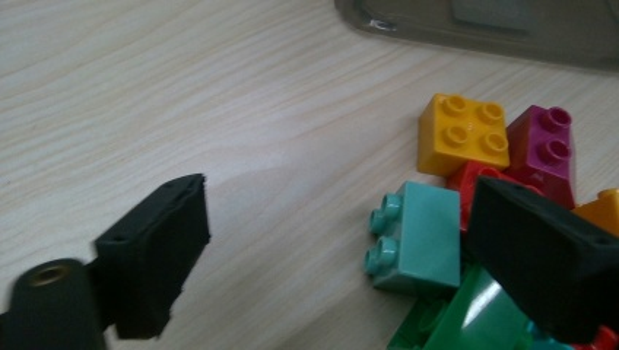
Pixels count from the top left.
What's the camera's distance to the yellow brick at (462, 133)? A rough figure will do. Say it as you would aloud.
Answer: one hundred thirty-one millimetres
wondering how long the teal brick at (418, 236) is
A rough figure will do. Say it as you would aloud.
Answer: thirty-nine millimetres
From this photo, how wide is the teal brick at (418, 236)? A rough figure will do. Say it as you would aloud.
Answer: twenty-six millimetres
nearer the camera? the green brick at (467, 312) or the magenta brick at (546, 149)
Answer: the green brick
